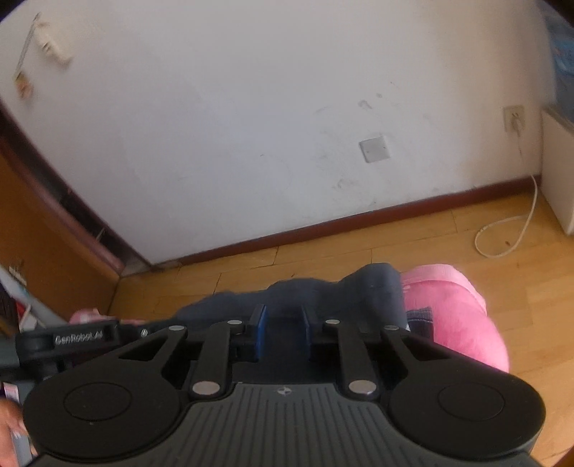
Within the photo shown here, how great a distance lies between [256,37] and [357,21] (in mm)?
293

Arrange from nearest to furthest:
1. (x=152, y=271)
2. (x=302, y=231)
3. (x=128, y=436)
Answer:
(x=128, y=436), (x=302, y=231), (x=152, y=271)

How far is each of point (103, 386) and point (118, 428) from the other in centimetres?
1.6

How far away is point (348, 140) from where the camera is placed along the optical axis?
2.685 feet

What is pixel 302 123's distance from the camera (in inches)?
31.80

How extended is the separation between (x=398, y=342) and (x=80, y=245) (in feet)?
8.72

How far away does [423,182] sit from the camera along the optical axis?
864 mm

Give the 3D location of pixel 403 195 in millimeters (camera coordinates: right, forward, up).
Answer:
(444, 928, 190)

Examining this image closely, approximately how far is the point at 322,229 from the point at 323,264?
0.553 ft

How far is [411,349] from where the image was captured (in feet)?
0.25

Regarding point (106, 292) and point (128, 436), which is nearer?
point (128, 436)

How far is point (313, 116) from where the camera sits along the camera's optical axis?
0.78m

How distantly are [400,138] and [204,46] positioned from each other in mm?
695

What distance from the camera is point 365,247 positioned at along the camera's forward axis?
1009 mm

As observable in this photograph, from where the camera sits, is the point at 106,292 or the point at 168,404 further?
the point at 106,292

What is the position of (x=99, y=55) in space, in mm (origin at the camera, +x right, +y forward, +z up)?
(-732, 650, 746)

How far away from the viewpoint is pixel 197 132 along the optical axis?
2.944 ft

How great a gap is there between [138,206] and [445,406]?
154.7cm

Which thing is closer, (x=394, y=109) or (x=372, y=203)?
(x=394, y=109)

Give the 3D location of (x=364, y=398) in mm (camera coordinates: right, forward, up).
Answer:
(18, 53, -36)

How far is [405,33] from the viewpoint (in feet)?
1.65

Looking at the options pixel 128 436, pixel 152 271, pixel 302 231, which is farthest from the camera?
pixel 152 271

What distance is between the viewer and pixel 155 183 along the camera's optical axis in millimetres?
1145
